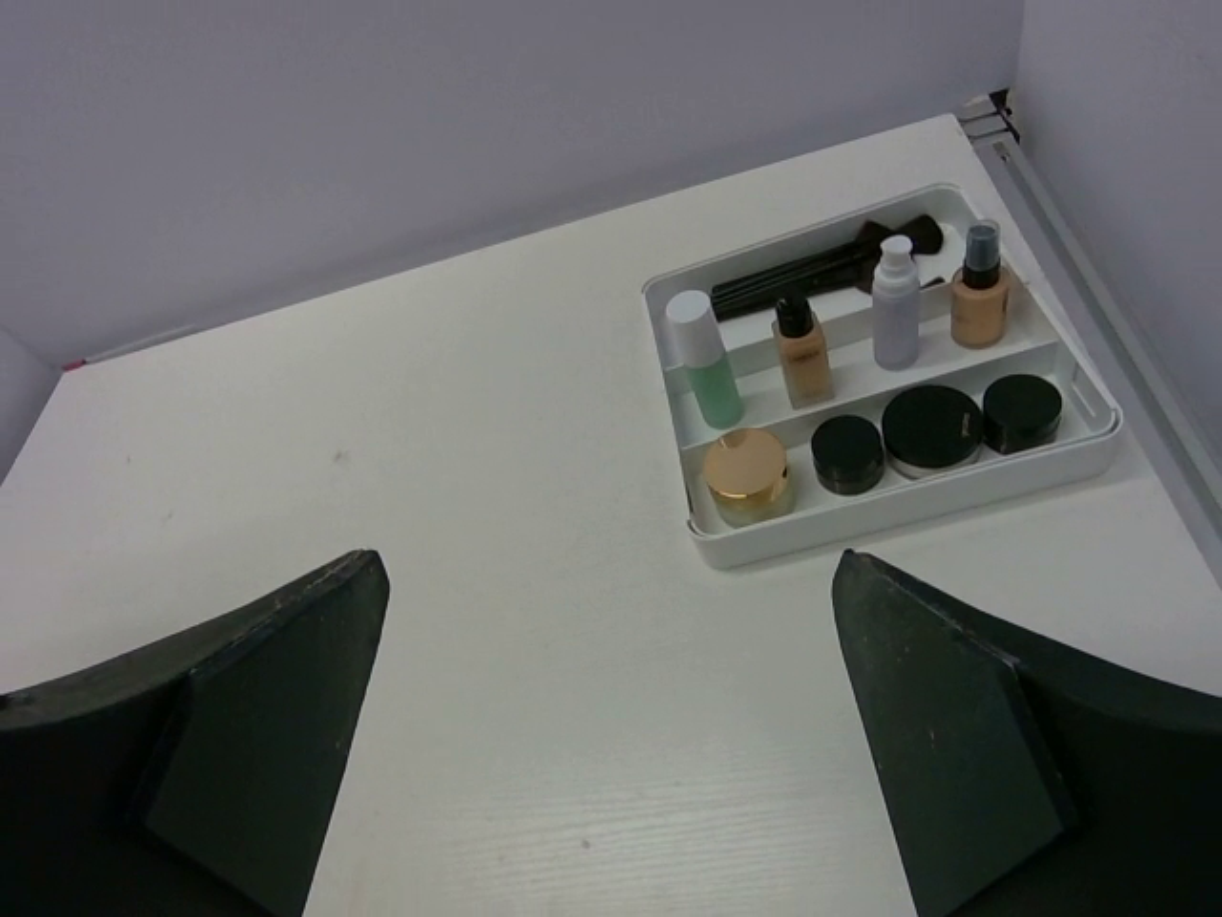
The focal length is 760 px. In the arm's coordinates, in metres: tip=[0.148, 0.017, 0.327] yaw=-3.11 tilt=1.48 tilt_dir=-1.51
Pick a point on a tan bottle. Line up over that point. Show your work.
Tan bottle: at (795, 329)
Where the gripper would land: (801, 834)
Offset right in the picture ~ 0.046 m
Offset up in the picture ~ 0.292 m
Picture right, in the arm's axes = (cos(yaw), sin(yaw)) = (cos(-3.11), sin(-3.11)) = (-1.000, -0.032)
Picture up, in the arm's axes = (-sin(yaw), cos(yaw)) = (0.032, -1.000)
Move = offset right * picture right + offset up * picture up = 0.046 * (-1.000, -0.032) + 0.292 * (0.032, -1.000) = (-0.037, -0.293) m
Target = tip + move = (0.148, 0.017) + (-0.037, -0.293) = (0.111, -0.276) m
Length of the move = sqrt((-0.037)**2 + (-0.293)**2) = 0.295 m
Already lined up (within 0.02 m)? 0.295 >= 0.02, so no
